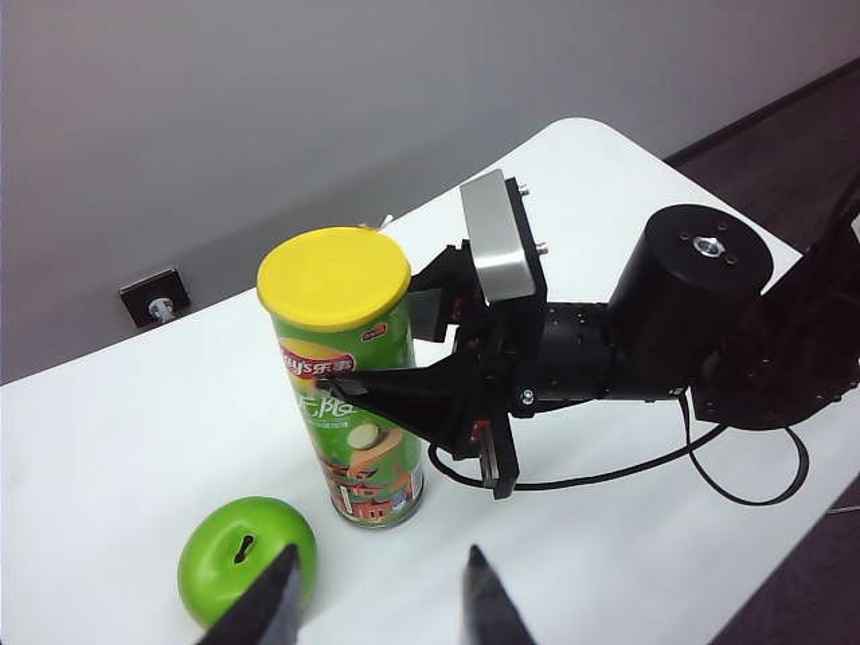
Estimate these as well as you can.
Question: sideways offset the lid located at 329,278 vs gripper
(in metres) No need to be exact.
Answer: Left: 0.04 metres.

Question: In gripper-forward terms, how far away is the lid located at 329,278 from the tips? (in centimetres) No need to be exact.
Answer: Roughly 19 centimetres.

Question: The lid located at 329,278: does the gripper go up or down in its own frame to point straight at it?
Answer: Down.

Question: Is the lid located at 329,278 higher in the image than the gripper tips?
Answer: Yes.

